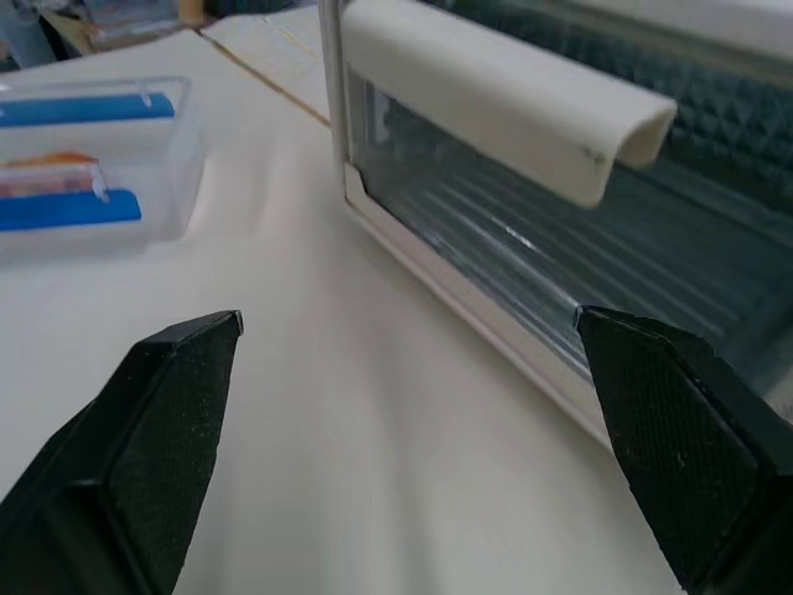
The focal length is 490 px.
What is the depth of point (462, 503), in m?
0.219
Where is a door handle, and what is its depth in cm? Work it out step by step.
Position in the image: (507, 99)
Opposite edges: (475, 148), (516, 40)
Apparent size = √((516 − 475)² + (148 − 40)²) = 116 px
True size ≈ 3.7 cm
Distance from the camera = focal length × true size ÷ apparent size = 490 × 3.7 ÷ 116 = 15.6 cm
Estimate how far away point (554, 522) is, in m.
0.213
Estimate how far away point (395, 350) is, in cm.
27.6
